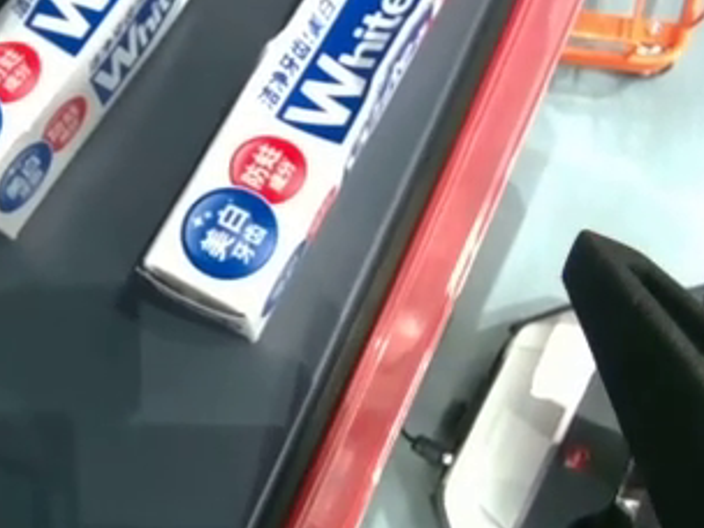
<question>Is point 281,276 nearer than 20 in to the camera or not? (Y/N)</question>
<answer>Y</answer>
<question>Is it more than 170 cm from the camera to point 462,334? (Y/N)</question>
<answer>N</answer>
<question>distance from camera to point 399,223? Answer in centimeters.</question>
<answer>28.1 cm</answer>
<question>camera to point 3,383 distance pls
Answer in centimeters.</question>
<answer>25.1 cm</answer>
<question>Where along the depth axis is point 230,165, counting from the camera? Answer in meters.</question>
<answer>0.235 m</answer>
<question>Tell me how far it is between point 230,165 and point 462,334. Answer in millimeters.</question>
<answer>882 mm</answer>
